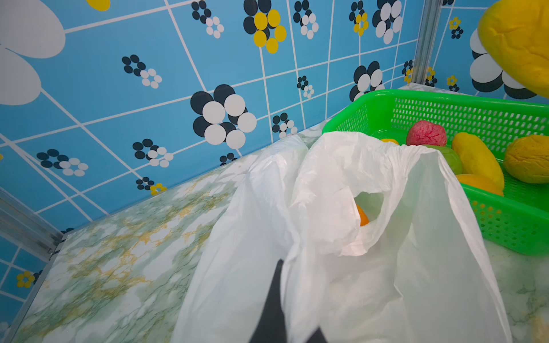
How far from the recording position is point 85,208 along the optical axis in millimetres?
460

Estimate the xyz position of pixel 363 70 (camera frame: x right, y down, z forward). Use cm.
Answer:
(25.5, -27.6, 63.9)

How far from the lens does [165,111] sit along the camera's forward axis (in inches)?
17.61

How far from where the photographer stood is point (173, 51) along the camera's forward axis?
1.335 feet

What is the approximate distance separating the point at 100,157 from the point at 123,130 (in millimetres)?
77

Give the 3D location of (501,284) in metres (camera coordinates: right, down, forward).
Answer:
(0.261, 0.144, 0.234)

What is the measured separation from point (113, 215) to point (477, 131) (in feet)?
2.66

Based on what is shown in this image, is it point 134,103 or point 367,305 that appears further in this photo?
point 134,103

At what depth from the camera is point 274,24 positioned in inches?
18.48

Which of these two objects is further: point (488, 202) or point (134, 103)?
point (134, 103)

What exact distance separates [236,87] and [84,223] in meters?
0.49

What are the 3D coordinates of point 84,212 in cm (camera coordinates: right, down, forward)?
(-48.8, 12.0, 46.2)

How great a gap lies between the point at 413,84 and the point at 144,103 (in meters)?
0.84

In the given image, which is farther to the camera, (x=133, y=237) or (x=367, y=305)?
(x=133, y=237)

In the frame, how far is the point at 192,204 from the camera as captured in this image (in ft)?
1.42

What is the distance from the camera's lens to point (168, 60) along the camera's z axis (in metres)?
0.41

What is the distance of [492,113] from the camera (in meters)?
0.36

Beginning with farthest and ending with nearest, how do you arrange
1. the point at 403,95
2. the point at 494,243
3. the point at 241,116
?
1. the point at 241,116
2. the point at 403,95
3. the point at 494,243

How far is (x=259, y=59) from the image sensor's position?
0.49 m

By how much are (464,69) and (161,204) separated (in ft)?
3.13

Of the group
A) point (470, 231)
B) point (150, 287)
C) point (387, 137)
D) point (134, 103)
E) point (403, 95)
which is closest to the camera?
point (470, 231)

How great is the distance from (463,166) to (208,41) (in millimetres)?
550

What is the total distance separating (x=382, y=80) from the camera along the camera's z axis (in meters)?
0.69
